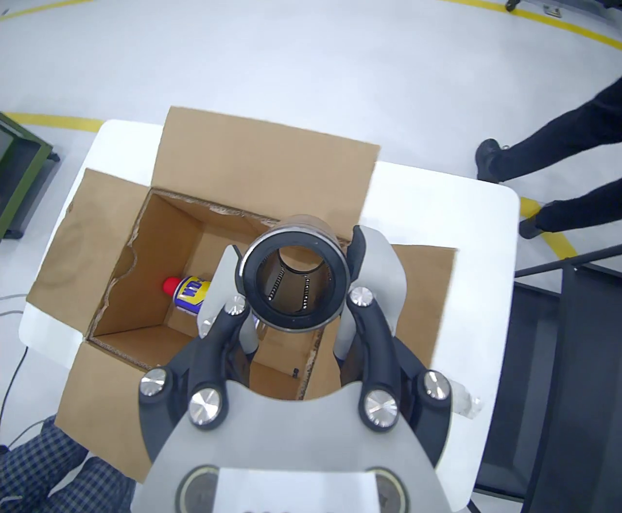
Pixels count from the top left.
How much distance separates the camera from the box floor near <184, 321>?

44.3 cm

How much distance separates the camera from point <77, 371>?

28.1 cm

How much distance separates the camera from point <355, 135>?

119.6 cm

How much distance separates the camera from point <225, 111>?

132.1 cm

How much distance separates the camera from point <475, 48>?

125.1 cm

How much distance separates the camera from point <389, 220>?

44.9 cm

